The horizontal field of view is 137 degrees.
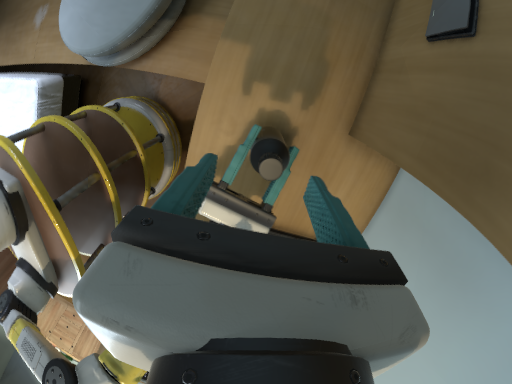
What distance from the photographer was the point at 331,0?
25.8 cm

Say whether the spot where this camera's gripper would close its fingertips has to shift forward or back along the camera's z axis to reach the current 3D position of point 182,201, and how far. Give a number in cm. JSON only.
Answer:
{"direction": "back", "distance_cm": 8.2}

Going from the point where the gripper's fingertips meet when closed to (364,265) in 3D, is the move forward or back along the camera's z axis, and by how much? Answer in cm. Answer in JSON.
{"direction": "back", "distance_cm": 11.5}

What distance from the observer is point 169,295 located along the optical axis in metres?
0.044

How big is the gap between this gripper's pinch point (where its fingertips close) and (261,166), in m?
0.067

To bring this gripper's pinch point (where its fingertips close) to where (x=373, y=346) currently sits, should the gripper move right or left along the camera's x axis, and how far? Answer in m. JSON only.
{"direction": "right", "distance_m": 0.026}

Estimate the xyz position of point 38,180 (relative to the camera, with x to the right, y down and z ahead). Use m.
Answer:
(-0.472, -0.025, 0.291)

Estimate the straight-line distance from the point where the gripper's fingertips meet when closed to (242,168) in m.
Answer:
0.232

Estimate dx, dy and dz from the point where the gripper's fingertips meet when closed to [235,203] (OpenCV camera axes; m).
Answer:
(-0.035, 0.030, 0.123)

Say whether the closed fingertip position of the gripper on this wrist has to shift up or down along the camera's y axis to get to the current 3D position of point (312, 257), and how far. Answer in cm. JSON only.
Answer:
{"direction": "down", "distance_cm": 3.6}

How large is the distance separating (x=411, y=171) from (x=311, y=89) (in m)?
0.229

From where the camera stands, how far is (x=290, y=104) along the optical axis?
0.355 metres

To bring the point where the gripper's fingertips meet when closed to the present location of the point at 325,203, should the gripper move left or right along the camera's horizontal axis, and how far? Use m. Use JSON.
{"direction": "right", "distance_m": 0.041}

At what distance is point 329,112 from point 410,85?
0.165 meters

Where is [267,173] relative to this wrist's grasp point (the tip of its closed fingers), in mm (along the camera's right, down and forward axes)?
(8, -9, 69)

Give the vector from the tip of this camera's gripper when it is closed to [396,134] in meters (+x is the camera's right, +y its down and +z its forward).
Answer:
(0.178, -0.062, 0.046)

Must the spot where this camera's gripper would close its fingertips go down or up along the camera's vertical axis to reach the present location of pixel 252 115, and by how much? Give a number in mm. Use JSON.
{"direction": "up", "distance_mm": 124}

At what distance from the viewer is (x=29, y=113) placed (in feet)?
1.911

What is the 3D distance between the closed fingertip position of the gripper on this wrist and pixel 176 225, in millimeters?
123

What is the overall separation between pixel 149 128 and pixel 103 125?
0.265 metres
